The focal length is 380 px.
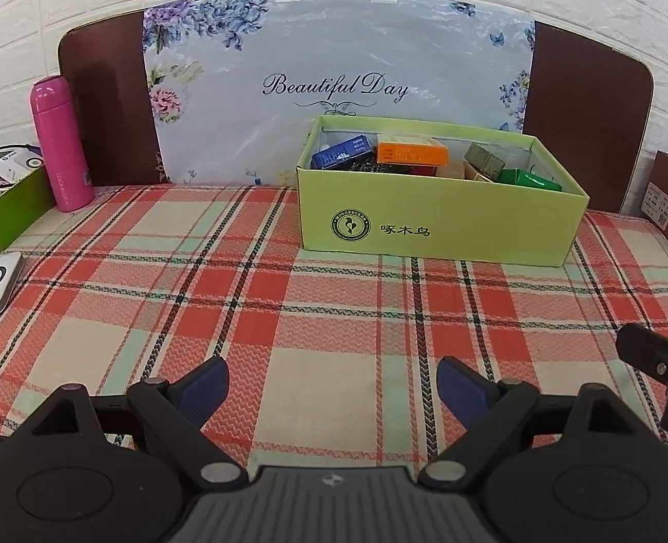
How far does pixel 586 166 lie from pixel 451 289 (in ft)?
1.042

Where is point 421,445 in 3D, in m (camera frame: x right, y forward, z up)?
(0.055, 0.217, -0.109)

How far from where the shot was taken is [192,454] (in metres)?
0.064

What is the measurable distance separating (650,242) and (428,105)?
36.3 centimetres

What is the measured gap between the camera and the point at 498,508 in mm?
48

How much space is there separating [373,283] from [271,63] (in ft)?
0.929

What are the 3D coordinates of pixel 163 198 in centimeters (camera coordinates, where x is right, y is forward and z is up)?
(-22.2, 45.6, 9.5)

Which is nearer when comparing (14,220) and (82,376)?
(82,376)

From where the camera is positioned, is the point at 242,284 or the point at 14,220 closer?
the point at 242,284

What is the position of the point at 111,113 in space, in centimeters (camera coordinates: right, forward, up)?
(-31.3, 43.9, 22.2)

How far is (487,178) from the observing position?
338 mm

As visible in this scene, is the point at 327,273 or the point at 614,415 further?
the point at 327,273

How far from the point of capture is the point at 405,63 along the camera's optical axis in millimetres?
387

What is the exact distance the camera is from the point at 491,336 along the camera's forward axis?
288mm

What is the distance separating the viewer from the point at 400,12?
1.150ft

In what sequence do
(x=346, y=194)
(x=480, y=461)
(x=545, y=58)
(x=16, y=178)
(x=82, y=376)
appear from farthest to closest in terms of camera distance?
(x=16, y=178), (x=545, y=58), (x=346, y=194), (x=82, y=376), (x=480, y=461)

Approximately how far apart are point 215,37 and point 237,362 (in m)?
0.367

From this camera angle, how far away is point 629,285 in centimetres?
33.3

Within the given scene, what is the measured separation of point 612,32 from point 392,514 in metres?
0.584

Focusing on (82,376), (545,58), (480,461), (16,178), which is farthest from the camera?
(16,178)

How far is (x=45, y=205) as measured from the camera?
44.2 cm

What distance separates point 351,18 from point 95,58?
1.154 feet

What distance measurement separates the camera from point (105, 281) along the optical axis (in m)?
0.327
